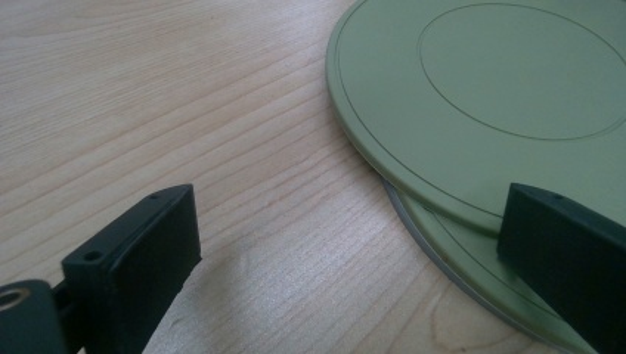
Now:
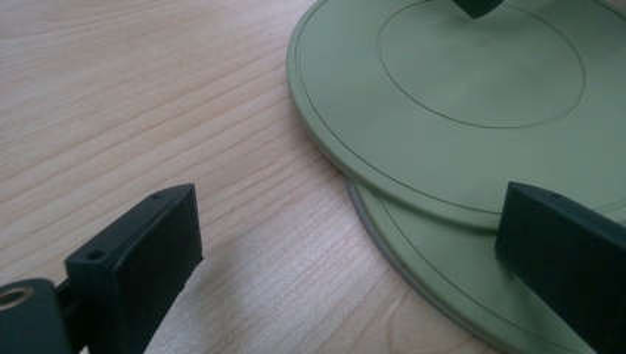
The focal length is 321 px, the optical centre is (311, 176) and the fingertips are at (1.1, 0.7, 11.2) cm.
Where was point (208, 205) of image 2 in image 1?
[246, 199]
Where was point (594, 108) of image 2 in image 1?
out of view
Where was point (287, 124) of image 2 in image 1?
[321, 119]
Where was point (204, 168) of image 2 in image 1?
[239, 163]
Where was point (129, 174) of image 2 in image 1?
[165, 169]
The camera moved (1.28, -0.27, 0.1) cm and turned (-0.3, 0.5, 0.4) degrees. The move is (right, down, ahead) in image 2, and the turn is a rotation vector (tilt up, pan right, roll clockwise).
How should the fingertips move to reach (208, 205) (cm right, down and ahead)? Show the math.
In image 1: (246, 199)
Lens distortion: small
With the camera's turn undone = (246, 199) rotated by (0.3, -0.5, -0.4) degrees = (243, 198)
Disparity in x = 243 - 208 = 35 px
Pixels from centre = 243 - 311 = -68 px
Depth = (focal length * move right - pixels from centre * move ahead) / disparity = (321 * 1.28 - (-68) * 0.1) / 35 = (410.88 - (-6.8)) / 35 = 417.68 / 35 = 11.9 cm
Right of the camera = (x - centre x) * depth / focal length = (208 - 311) * 11.9 / 321 = -3.8 cm
Down from the camera = (y - centre y) * depth / focal length = (205 - 176) * 11.9 / 321 = 1.1 cm
Offset = (right, down, depth) - fingertips = (-3.8, 1.1, 11.9) - (1.1, 0.7, 11.2) = (-4.9, 0.4, 0.7) cm
Between the fingers? maybe
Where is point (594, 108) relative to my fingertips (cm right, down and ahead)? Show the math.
In image 1: out of view, so can't triangulate
Estimated depth: about 12.4 cm
Right of the camera: about 11.1 cm
Down from the camera: about -2.7 cm
Offset = (right, down, depth) - fingertips = (11.1, -2.7, 12.4) - (1.1, 0.7, 11.2) = (10.0, -3.4, 1.2) cm
Between the fingers? no
